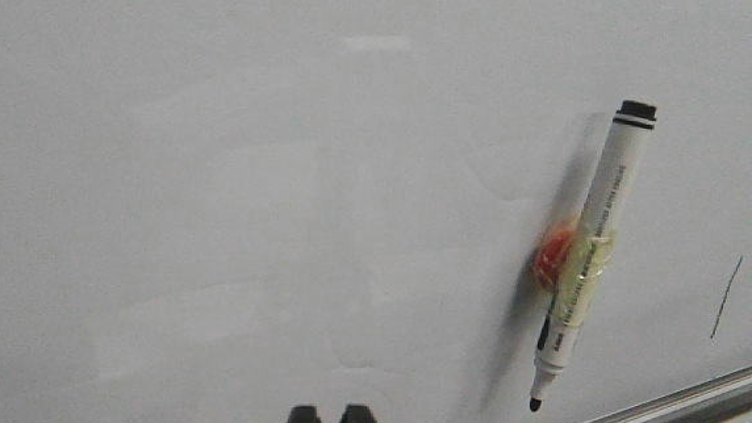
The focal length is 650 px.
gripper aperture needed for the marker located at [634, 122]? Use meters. 0.015 m
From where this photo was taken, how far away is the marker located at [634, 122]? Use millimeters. 251 mm
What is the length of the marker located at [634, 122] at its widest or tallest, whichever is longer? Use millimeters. 136 mm
